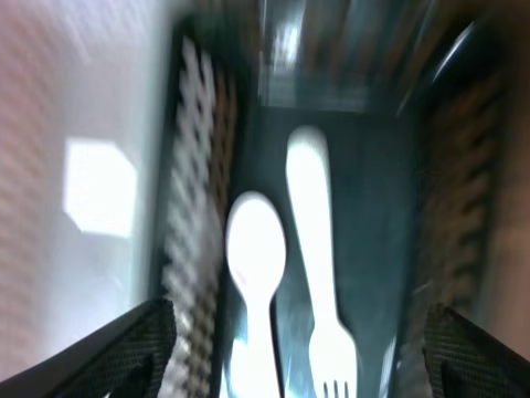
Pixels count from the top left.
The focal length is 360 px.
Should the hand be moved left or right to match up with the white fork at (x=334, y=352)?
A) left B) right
B) right
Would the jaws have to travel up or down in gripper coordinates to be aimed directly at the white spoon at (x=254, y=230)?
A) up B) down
B) down
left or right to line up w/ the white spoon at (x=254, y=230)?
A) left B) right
A) left
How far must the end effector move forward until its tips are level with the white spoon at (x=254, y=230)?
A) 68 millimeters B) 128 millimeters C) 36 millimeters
B) 128 millimeters
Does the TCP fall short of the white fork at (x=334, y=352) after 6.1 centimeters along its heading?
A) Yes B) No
A) Yes
